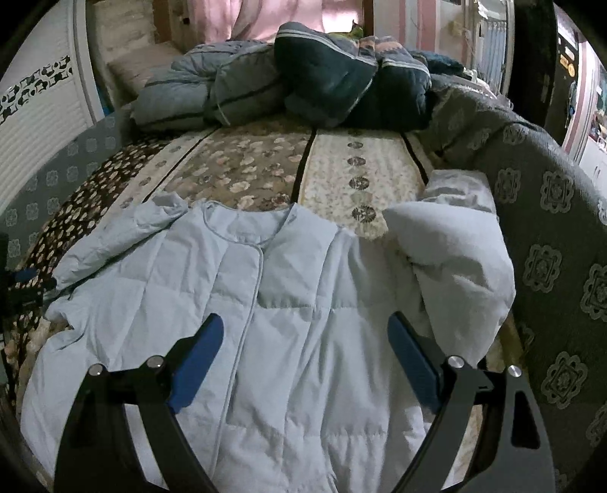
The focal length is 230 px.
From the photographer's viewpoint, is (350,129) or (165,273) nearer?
(165,273)

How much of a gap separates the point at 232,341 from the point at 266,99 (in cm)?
84.7

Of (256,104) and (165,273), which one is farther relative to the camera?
(256,104)

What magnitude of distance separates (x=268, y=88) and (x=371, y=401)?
0.941m

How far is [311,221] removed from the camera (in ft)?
1.167

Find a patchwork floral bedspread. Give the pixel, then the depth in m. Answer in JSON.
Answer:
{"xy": [265, 170], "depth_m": 0.536}

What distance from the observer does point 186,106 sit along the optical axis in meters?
0.760

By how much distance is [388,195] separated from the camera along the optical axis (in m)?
0.456

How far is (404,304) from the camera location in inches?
9.90

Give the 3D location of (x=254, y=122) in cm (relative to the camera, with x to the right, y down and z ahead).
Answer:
(-19.1, -49.1, 79.9)

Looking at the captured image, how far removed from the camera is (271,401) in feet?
0.619

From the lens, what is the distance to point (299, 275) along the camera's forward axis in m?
0.296

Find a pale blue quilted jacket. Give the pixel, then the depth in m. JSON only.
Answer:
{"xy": [289, 310], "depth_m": 0.264}

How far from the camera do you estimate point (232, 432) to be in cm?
16.3

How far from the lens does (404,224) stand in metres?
0.275

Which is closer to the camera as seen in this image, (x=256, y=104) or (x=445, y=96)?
(x=445, y=96)

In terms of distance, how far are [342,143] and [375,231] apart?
14.46 inches

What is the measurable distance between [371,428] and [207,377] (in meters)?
0.174

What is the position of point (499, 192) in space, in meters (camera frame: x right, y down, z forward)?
(0.377, -0.110, 0.325)
